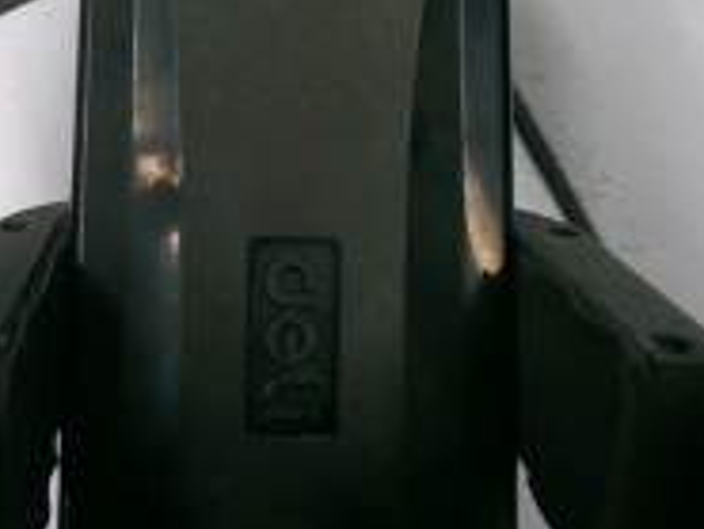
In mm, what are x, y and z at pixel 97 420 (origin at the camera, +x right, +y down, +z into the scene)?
(-24, 15, 75)

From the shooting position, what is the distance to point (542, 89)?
0.462 feet

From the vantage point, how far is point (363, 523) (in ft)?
0.26

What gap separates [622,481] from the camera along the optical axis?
2.82 inches

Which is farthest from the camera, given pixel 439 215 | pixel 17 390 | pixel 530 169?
pixel 530 169

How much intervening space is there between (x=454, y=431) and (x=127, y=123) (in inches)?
1.67

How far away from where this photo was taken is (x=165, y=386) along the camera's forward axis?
0.08 m

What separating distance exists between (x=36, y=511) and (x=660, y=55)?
0.396ft

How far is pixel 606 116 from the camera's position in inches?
5.60

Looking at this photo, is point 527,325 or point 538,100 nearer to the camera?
point 527,325

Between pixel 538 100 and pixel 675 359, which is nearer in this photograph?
pixel 675 359

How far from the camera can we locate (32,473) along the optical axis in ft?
0.23

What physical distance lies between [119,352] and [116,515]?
0.01 m

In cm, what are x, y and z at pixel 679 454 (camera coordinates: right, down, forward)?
(2.5, 1.5, 7.1)

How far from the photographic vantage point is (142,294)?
0.08 meters

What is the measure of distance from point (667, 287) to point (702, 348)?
0.243 feet

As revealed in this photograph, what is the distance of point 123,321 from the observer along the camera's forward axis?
7.6 centimetres
